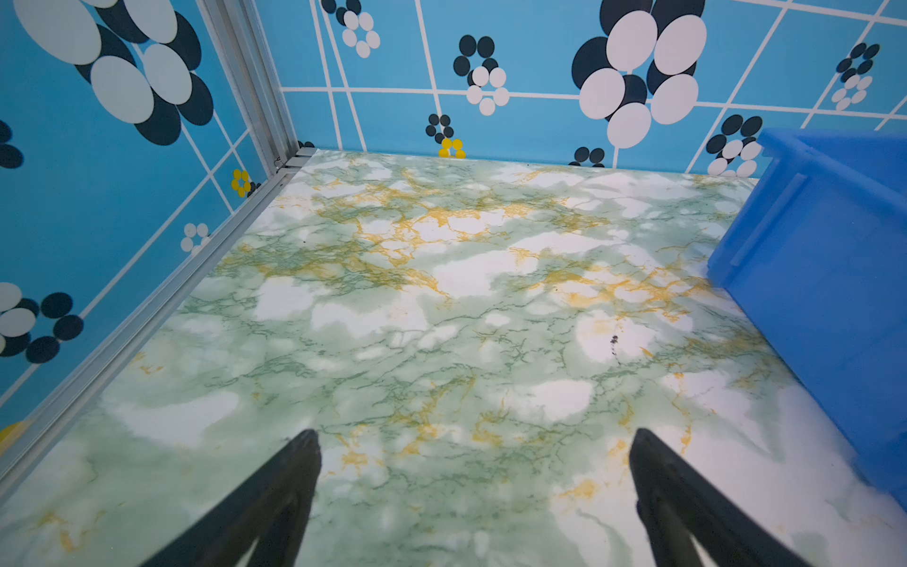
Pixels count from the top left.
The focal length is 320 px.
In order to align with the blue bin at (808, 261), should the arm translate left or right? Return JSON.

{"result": "right"}

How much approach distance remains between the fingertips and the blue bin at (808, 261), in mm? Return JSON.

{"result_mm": 122}

